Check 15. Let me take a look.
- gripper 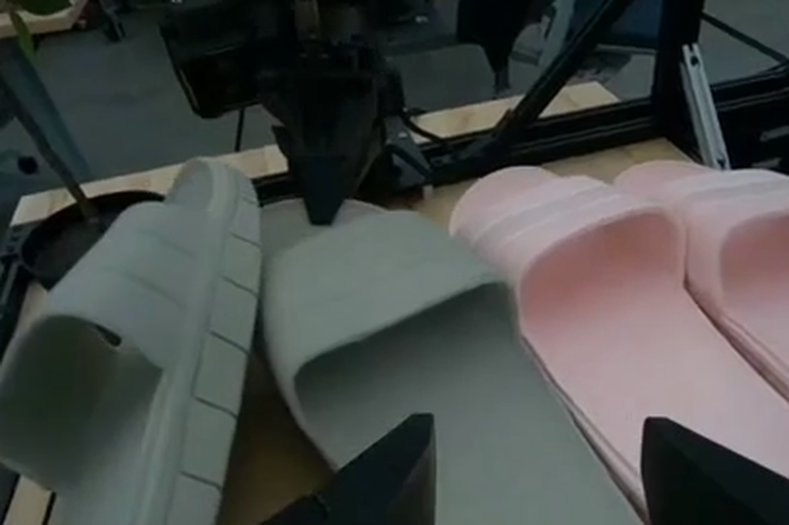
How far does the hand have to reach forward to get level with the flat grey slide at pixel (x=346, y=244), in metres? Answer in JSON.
{"answer_m": 0.214}
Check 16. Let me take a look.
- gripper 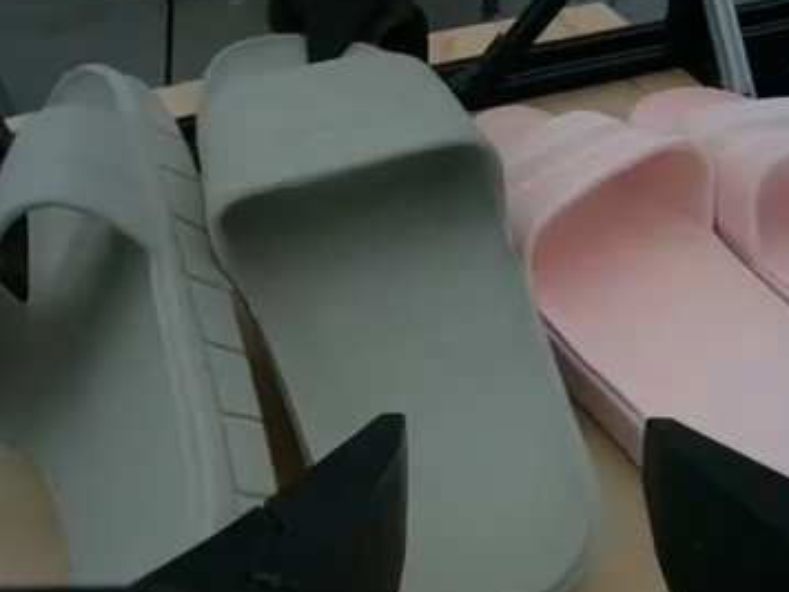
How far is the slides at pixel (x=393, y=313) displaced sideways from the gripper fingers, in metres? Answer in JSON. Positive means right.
{"right_m": -0.034}
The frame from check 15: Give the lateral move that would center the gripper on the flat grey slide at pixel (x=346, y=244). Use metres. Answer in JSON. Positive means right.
{"right_m": -0.080}
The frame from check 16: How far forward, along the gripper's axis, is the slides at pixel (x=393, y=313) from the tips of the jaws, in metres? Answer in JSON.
{"answer_m": 0.134}
